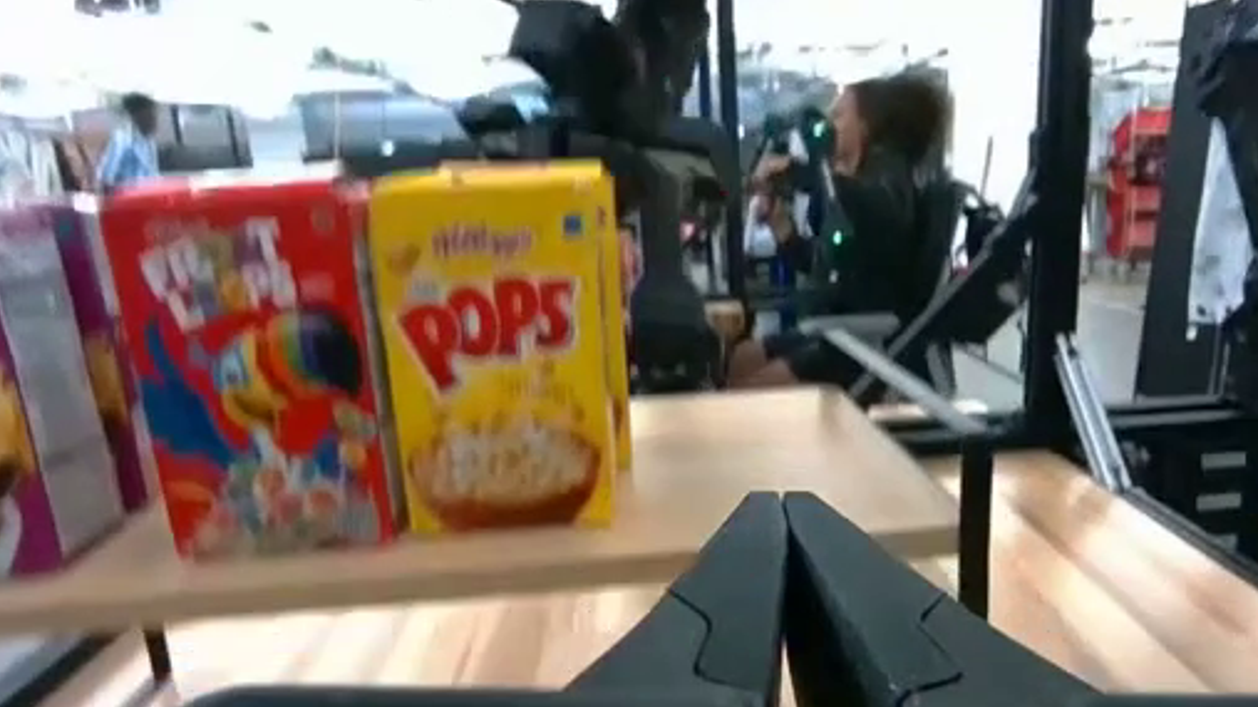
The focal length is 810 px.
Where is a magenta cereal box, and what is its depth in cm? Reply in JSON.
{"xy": [18, 492], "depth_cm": 24.8}
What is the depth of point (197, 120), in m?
4.59
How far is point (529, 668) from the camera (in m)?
0.46
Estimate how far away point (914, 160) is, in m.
1.94
